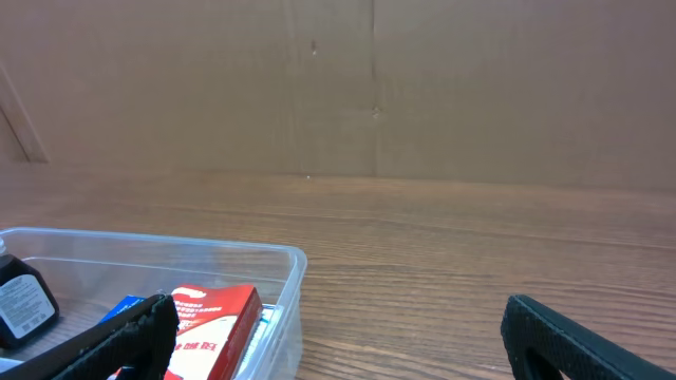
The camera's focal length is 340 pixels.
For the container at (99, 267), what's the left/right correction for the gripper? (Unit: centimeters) left 23.8
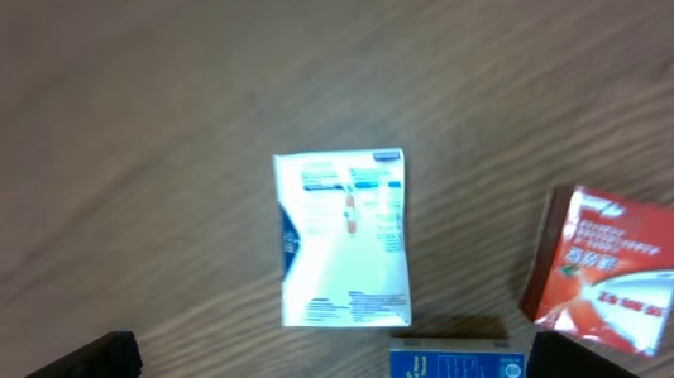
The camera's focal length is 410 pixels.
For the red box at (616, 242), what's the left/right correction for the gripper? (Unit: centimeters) right 16.9
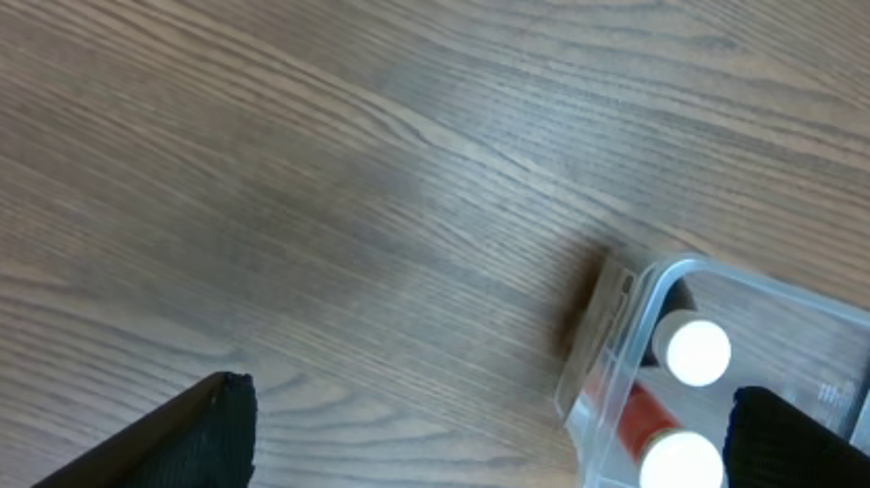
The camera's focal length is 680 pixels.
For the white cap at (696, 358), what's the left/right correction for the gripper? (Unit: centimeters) right 9.2
